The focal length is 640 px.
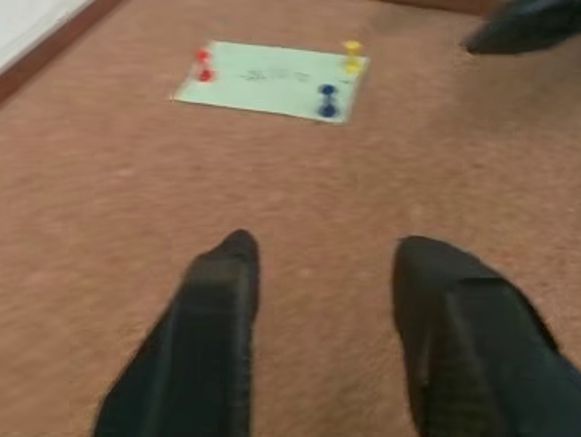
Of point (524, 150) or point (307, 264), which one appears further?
point (524, 150)

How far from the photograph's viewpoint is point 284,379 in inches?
6.85

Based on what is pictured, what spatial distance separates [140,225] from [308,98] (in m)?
0.09

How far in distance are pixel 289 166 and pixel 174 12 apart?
140 mm

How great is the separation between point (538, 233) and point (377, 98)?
0.09m

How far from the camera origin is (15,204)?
0.23 m

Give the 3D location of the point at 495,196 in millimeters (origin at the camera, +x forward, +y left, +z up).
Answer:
(220, -71, 8)

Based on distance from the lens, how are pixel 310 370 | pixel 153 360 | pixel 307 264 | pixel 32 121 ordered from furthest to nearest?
pixel 32 121, pixel 307 264, pixel 310 370, pixel 153 360

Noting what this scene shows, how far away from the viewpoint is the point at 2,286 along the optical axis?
202 mm

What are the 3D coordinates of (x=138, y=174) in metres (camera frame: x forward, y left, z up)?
(0.237, 0.057, 0.017)

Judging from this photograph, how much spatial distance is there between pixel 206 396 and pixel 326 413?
4.35 inches

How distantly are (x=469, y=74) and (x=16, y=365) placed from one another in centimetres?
21.0

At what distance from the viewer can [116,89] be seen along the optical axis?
28.0 cm

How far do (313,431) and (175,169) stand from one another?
4.57 inches

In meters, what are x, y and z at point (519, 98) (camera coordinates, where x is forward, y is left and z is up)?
(0.259, -0.094, 0.049)

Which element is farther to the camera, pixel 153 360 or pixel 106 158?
pixel 106 158

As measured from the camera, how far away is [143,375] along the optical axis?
6.7cm

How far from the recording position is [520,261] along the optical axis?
0.656 feet

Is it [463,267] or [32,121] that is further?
[32,121]

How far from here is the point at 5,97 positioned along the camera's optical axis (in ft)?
0.91

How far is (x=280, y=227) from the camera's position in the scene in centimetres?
21.5

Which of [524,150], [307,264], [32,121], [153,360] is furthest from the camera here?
[32,121]

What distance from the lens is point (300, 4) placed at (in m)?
0.33
